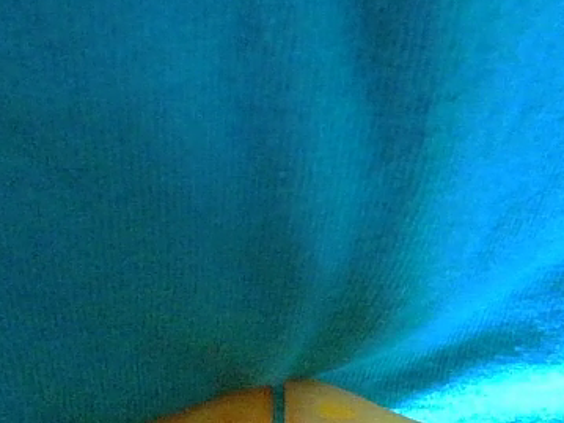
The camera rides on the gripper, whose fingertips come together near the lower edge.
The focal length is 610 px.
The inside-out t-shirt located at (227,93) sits 5.3 centimetres from the gripper's fingertips.
